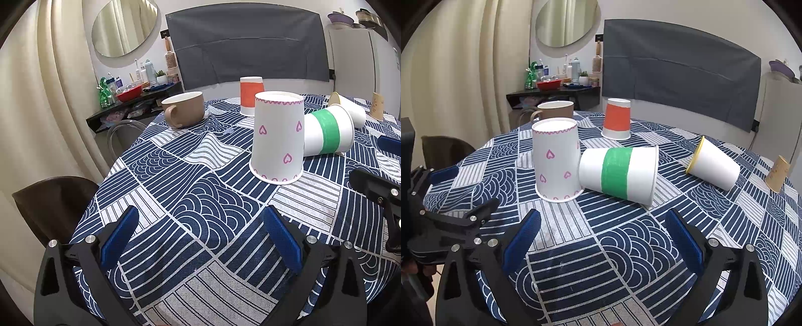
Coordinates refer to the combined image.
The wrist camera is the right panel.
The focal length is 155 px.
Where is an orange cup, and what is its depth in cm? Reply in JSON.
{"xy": [617, 119], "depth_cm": 33.5}
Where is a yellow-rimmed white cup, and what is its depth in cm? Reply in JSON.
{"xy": [714, 163], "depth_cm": 19.8}
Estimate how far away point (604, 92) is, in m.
0.994
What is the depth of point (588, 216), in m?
0.170
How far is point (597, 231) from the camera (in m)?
0.154
